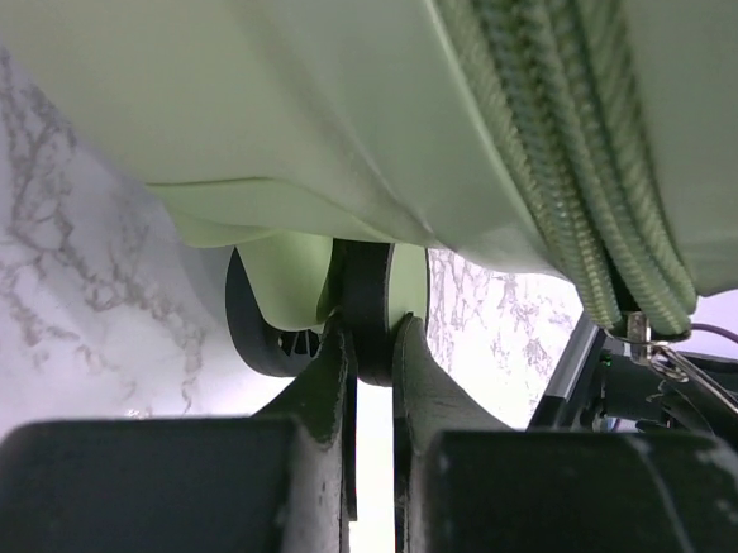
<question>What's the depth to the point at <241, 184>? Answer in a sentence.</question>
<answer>From where the picture was taken, the point at <241, 184> is about 91mm away.</answer>
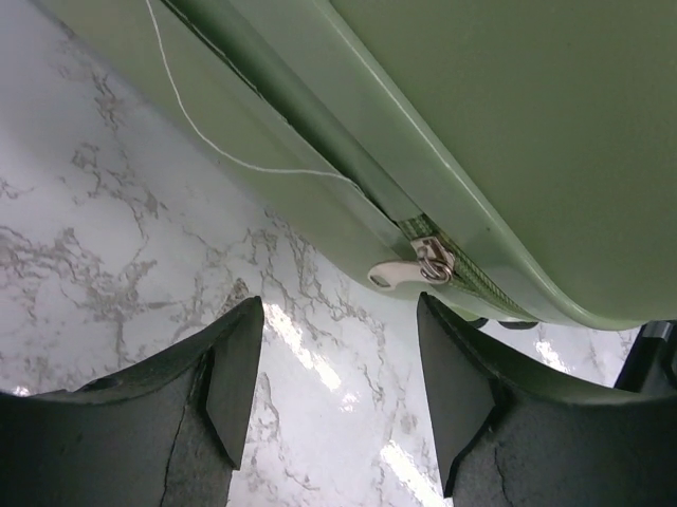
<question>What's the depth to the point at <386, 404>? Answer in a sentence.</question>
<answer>From where the picture was taken, the point at <386, 404> is about 247mm away.</answer>
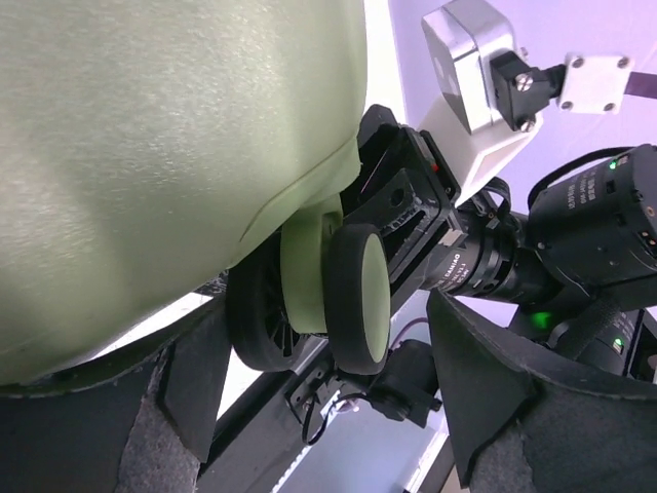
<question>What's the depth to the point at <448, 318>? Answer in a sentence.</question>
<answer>From where the picture was taken, the point at <448, 318> is about 122mm away.</answer>
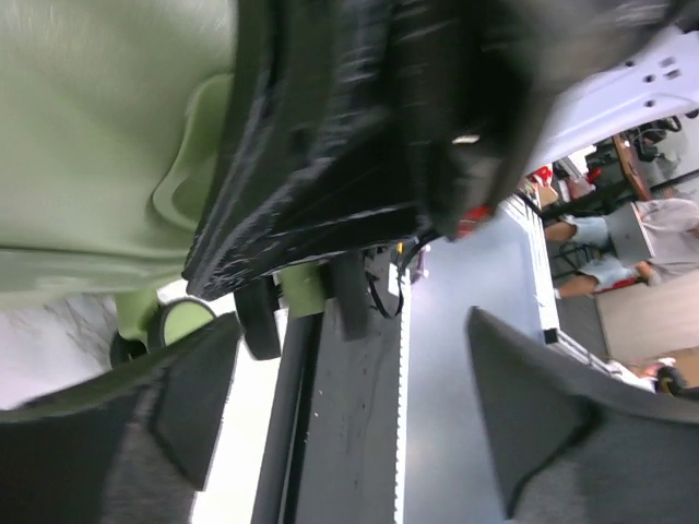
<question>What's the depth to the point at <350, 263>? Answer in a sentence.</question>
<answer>From where the picture was taken, the point at <350, 263> is about 168mm away.</answer>
